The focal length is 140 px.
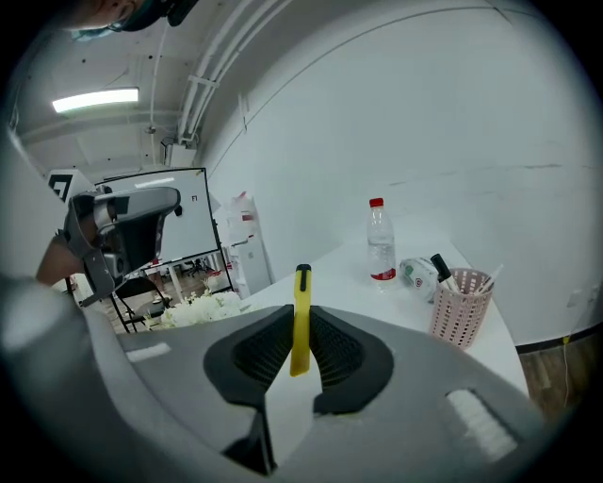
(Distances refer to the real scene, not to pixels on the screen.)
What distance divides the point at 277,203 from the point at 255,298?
92.0 centimetres

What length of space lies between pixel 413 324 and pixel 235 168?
1.982 metres

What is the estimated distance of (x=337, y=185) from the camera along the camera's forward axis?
806mm

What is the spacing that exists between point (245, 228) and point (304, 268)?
4.446 ft

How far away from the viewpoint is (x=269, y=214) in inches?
50.20

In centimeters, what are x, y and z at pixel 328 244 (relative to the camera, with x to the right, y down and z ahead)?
(17.3, 3.9, 94.1)

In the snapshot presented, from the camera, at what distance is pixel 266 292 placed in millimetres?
432

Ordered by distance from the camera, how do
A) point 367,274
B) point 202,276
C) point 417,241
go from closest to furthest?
point 367,274 → point 417,241 → point 202,276

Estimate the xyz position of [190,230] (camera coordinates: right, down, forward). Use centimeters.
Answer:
(-105.1, -7.9, 114.1)

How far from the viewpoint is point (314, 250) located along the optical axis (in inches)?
40.67

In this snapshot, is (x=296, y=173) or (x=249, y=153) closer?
(x=296, y=173)

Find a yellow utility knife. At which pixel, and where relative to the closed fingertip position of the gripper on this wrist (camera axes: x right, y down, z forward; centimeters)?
(300,317), offset (0.5, 0.9, -0.2)

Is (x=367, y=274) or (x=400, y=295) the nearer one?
(x=400, y=295)

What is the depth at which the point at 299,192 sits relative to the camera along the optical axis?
1.008m

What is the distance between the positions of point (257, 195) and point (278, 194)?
0.314 metres

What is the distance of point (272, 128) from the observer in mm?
1032

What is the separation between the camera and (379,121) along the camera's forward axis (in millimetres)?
557

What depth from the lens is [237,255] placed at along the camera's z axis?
1271 mm
